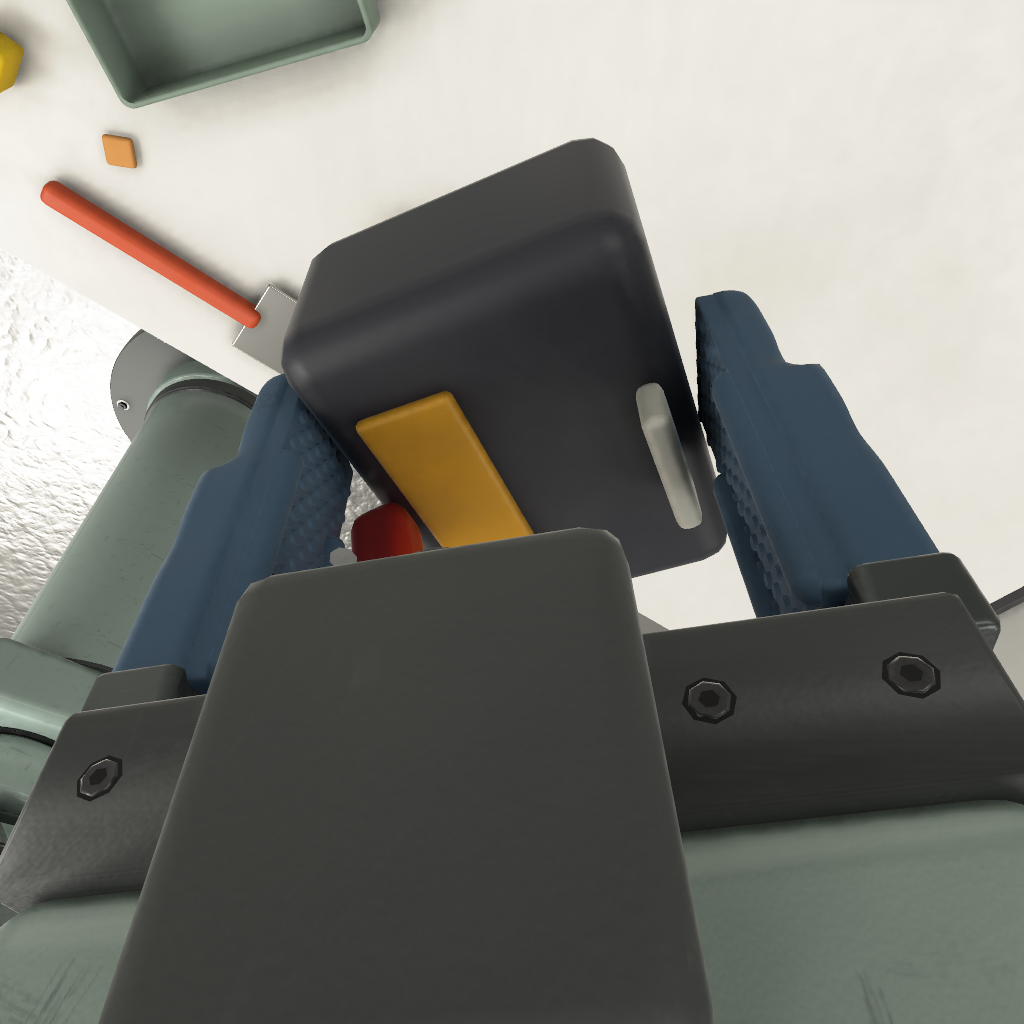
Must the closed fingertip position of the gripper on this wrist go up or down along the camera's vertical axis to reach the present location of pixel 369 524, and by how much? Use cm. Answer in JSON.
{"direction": "down", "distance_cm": 2.8}

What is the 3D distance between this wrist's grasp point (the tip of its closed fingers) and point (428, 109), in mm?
474

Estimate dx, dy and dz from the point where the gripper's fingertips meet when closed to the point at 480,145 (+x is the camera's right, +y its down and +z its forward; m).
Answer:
(-0.023, -0.251, 0.402)

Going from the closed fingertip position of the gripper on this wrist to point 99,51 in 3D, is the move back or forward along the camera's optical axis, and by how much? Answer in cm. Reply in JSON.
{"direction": "forward", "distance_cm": 32.2}

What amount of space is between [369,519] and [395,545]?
0.037 feet

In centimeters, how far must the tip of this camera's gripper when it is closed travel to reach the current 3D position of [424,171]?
48.3

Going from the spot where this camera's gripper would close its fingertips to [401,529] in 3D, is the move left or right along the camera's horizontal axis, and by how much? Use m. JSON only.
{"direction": "left", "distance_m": 0.022}

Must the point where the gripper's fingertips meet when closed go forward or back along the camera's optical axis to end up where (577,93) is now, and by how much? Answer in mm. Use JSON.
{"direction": "forward", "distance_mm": 378}

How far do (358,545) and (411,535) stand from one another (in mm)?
11

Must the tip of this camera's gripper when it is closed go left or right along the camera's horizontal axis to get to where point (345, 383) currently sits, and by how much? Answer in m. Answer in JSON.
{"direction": "left", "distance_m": 0.029}

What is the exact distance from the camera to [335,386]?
0.134 m

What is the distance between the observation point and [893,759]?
61 millimetres

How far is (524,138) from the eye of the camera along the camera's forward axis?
0.555 m

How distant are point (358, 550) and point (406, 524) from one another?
1.1cm

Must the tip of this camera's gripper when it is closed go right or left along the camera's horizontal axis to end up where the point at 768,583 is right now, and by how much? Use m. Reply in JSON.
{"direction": "right", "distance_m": 0.040}

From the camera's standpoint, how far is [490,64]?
1.713 ft

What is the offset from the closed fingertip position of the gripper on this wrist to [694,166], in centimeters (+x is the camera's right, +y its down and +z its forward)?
(14.1, -24.0, 41.3)

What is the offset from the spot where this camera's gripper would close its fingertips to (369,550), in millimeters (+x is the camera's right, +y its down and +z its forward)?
(-28, 33, -10)

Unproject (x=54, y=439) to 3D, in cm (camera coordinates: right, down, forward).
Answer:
(-105.4, -16.7, 170.2)

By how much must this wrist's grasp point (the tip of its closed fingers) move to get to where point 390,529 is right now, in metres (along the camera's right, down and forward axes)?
(-0.024, 0.029, -0.008)
